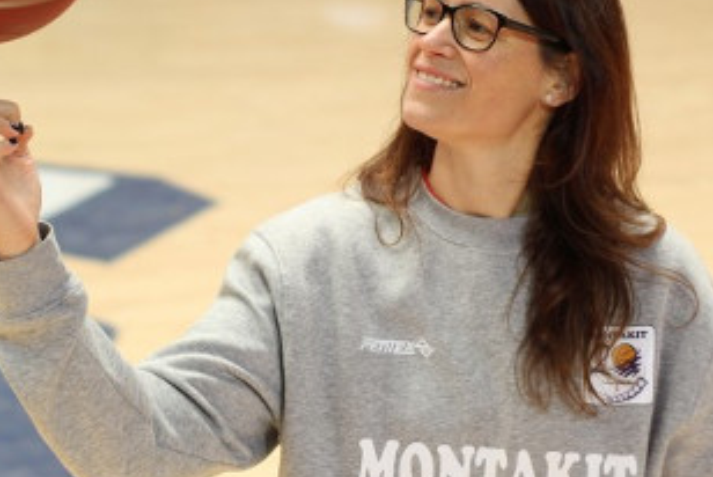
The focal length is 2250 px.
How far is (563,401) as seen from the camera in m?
2.44

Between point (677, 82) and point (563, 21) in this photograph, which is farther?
point (677, 82)

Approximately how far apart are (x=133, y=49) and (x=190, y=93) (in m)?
0.78

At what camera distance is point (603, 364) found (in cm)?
244

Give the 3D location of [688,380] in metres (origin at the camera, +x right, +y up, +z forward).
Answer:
(0.36, -0.15, 2.48)

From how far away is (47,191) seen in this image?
680cm

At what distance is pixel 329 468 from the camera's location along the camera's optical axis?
96.4 inches

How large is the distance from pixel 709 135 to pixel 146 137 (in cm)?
189

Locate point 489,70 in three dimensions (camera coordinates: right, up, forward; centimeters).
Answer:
(15, 18, 248)

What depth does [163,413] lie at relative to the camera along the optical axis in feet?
7.86

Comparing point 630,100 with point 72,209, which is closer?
point 630,100

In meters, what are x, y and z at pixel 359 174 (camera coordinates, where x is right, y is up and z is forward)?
(0.00, 0.07, 2.60)

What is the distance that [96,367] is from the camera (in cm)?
228

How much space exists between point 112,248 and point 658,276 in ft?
12.7

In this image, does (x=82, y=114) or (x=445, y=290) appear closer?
(x=445, y=290)

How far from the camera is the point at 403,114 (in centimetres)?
251

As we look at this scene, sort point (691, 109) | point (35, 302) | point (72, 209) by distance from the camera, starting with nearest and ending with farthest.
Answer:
point (35, 302) → point (72, 209) → point (691, 109)

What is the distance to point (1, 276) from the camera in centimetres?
222

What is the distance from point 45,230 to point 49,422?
0.65 ft

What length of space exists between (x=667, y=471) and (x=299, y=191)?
14.4ft

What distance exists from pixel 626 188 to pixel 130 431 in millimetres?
647

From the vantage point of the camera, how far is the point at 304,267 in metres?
2.48

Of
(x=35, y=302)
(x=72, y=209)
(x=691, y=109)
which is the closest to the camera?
(x=35, y=302)
